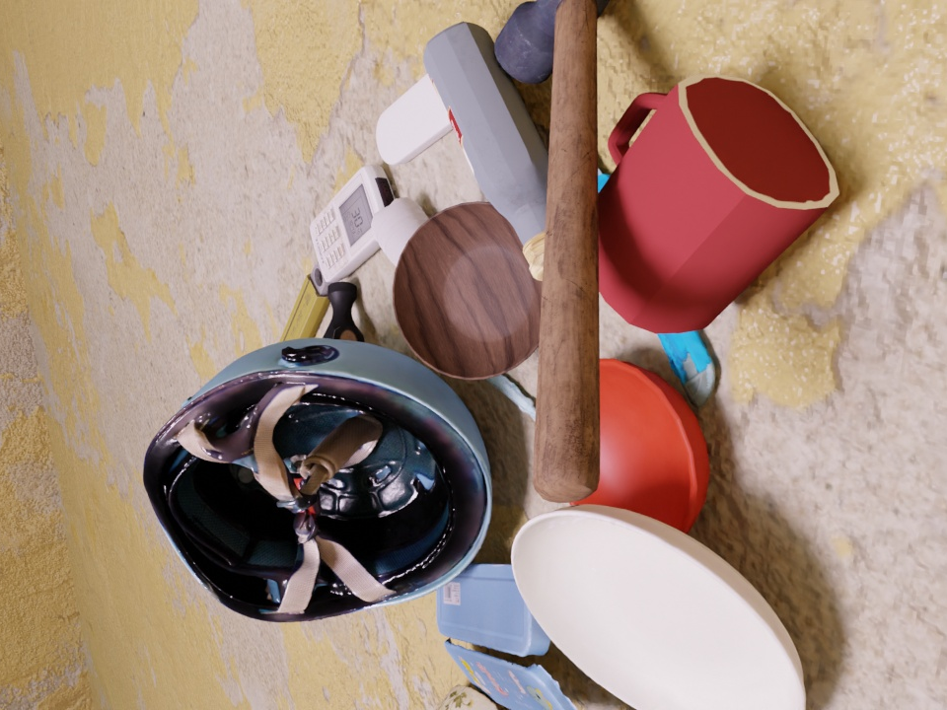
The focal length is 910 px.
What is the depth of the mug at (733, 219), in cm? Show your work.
Edges: (702, 77), (702, 329)
Physical size ≈ 12.5 cm
Size in the image = 329 - 77 = 252 px
Distance = focal length * physical size / size in the image = 910 * 12.5 / 252 = 45.1 cm
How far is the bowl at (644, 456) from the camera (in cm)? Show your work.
Edges: (660, 376), (639, 513)
Physical size ≈ 8.3 cm
Size in the image = sqrt((660 - 639)^2 + (513 - 376)^2) = 139 px
Distance = focal length * physical size / size in the image = 910 * 8.3 / 139 = 54.3 cm
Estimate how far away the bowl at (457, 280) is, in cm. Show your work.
Edges: (471, 202), (471, 380)
Physical size ≈ 12.2 cm
Size in the image = 380 - 202 = 178 px
Distance = focal length * physical size / size in the image = 910 * 12.2 / 178 = 62.4 cm
